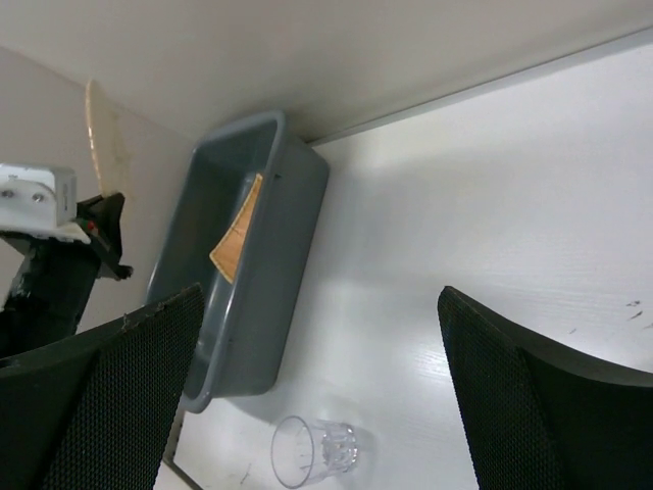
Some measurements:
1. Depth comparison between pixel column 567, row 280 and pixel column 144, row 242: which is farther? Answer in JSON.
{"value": "pixel column 144, row 242"}
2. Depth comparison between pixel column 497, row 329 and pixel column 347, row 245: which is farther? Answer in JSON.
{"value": "pixel column 347, row 245"}
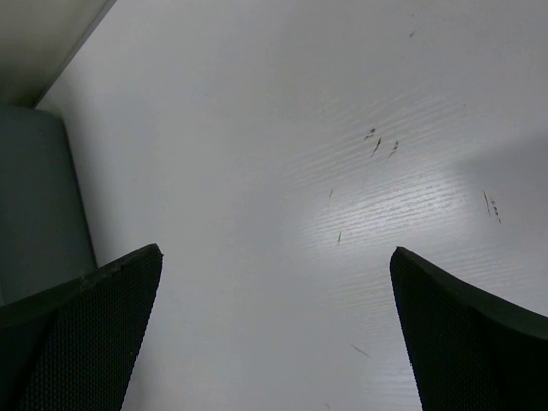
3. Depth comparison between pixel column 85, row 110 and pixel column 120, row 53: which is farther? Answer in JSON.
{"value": "pixel column 85, row 110"}
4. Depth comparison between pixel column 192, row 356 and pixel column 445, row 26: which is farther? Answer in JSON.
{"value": "pixel column 192, row 356"}
